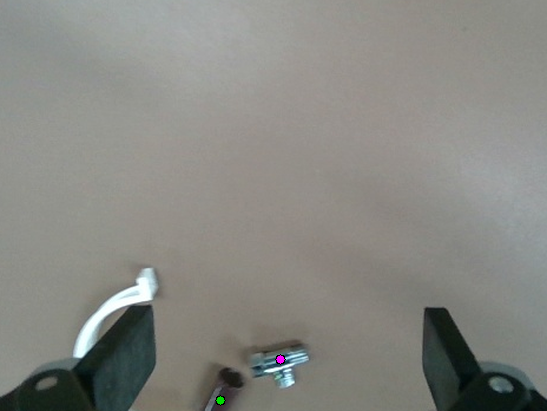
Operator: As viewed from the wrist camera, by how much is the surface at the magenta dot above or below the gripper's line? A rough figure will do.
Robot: Down 173 millimeters.
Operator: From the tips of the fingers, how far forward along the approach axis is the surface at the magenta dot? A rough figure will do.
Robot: 298 millimeters.
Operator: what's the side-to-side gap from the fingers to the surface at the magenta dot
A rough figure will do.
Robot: Left 29 millimeters.
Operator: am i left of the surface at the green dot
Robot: No.
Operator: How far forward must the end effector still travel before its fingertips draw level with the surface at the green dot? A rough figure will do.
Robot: 288 millimeters.
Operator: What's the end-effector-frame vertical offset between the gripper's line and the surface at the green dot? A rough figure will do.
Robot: Down 212 millimeters.
